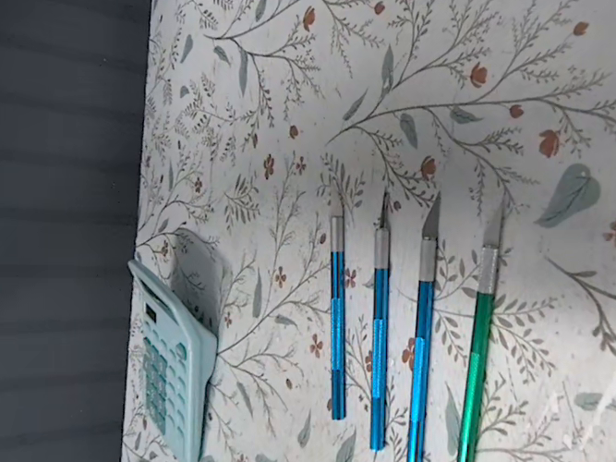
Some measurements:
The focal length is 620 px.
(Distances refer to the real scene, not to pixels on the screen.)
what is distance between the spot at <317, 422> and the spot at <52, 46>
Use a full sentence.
As the crow flies, the spot at <317, 422> to the spot at <52, 46> is 508 mm.

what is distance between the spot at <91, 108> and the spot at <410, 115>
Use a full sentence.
As the crow flies, the spot at <91, 108> to the spot at <410, 115> is 488 mm.

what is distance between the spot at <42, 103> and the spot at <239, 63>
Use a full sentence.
As the crow flies, the spot at <42, 103> to the spot at <239, 63> is 288 mm.

